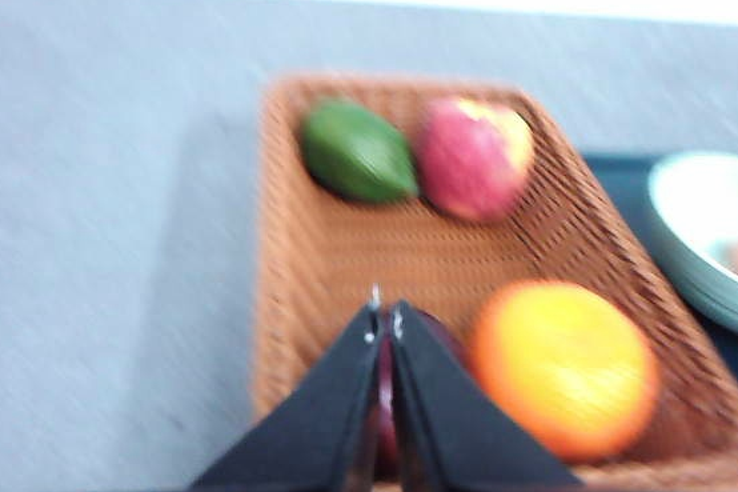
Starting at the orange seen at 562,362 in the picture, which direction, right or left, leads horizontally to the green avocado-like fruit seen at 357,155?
left
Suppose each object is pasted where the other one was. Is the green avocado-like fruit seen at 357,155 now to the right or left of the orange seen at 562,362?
right
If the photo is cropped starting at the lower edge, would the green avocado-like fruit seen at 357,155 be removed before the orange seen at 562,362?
no
